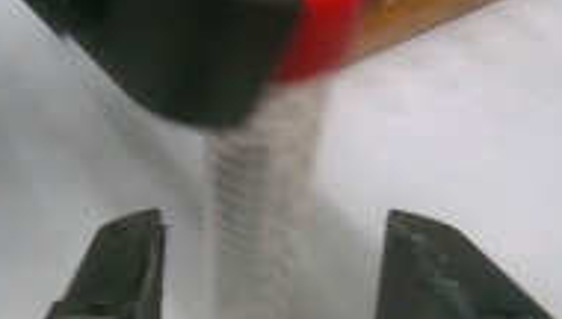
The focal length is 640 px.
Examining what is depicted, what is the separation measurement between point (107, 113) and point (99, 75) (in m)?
0.029

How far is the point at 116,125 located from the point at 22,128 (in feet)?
0.141

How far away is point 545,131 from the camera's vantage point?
29.5 centimetres

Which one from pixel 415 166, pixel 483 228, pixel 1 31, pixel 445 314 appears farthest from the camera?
pixel 1 31

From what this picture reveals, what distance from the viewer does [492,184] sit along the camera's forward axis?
273 mm

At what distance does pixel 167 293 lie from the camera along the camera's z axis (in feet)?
0.749

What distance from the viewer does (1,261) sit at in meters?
0.233

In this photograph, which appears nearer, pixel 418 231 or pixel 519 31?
pixel 418 231

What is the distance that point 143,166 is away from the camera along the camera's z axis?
27.0 centimetres

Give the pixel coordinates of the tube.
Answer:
(255, 246)

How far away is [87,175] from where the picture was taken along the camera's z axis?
265mm

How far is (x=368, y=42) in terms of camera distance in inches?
12.44

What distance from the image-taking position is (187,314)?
22.3cm

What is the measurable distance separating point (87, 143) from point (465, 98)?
0.172 m

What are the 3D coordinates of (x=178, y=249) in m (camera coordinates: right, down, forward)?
(-0.039, 0.035, 0.242)

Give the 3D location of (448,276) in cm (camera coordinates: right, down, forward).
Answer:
(2.2, 1.6, 8.9)

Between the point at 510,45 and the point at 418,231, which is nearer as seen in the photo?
the point at 418,231

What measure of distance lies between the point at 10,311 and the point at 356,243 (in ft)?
0.431
